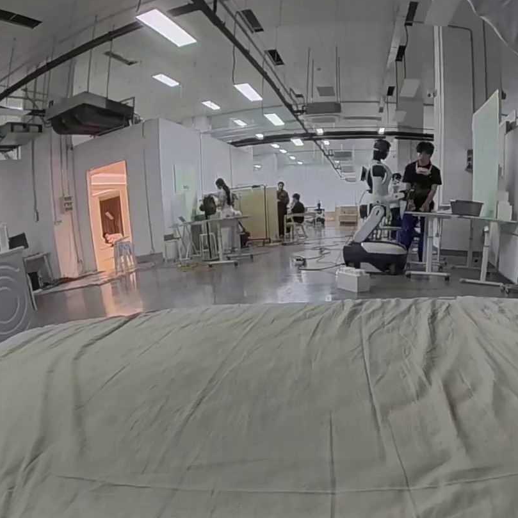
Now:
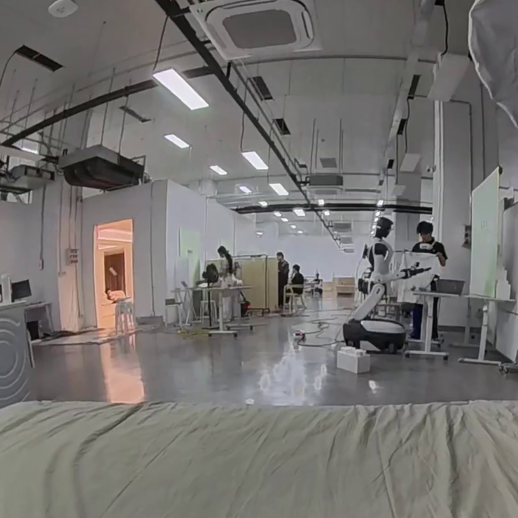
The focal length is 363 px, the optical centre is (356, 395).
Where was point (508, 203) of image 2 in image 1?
[509, 127]
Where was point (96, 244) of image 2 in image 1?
[90, 190]
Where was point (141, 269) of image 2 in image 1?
[137, 209]
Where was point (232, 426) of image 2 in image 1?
[223, 319]
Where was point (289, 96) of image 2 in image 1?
[280, 27]
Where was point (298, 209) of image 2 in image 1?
[296, 139]
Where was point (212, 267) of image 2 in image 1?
[209, 199]
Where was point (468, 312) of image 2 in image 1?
[470, 235]
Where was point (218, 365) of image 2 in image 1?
[220, 293]
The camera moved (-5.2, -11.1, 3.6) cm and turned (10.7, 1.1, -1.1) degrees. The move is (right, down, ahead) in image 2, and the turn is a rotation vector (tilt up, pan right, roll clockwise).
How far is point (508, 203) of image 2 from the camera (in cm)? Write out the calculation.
In image 1: (509, 127)
Lens distortion: too large to triangulate
Depth: about 370.1 cm
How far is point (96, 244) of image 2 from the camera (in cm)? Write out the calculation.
In image 1: (90, 190)
Lens distortion: too large to triangulate
Depth: about 590.0 cm
